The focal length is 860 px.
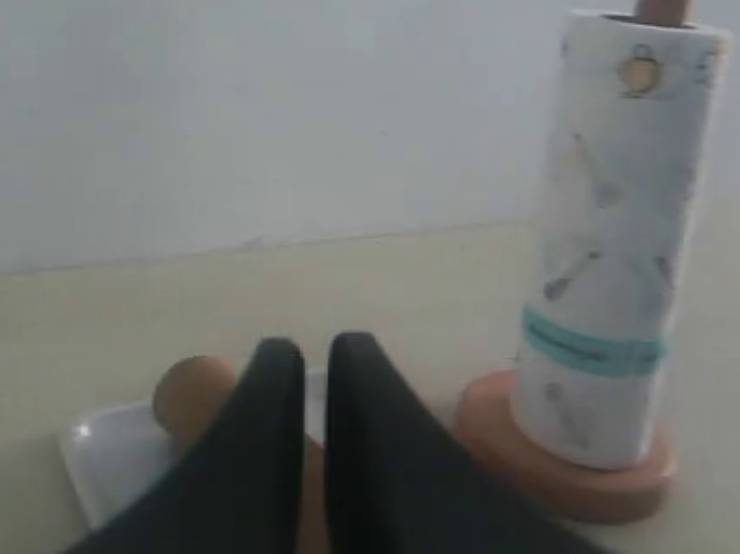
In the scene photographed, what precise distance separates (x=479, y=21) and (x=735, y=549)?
1.634 feet

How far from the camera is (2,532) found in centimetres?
42.1

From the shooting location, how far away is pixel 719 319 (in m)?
0.779

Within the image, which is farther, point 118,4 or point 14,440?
point 118,4

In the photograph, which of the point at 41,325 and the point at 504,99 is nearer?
the point at 41,325

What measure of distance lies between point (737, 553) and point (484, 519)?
18.69 inches

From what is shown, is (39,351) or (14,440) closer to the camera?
(14,440)

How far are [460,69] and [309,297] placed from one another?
0.273 metres

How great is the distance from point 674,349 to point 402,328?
219 mm

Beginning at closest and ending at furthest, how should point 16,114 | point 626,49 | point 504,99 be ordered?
point 626,49 → point 16,114 → point 504,99

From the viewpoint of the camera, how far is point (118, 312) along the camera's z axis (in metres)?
0.640

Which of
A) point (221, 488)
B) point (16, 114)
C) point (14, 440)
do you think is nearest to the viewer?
point (221, 488)

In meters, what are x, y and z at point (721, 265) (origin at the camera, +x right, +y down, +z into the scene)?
(0.355, -0.013, 0.908)

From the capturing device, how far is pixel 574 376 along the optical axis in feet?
1.641

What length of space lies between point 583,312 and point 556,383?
0.048 meters

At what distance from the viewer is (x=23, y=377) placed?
54.6 cm

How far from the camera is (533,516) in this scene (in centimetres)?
7.4

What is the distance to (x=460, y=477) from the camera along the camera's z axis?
0.082 meters

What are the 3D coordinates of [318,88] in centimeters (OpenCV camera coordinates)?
(-4.5, -16.5, 74.2)

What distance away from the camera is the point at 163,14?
2.114 ft

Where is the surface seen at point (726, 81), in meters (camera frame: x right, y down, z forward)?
(0.408, -0.226, 1.010)

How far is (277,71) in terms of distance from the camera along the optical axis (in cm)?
71.4

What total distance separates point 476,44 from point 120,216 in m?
0.367
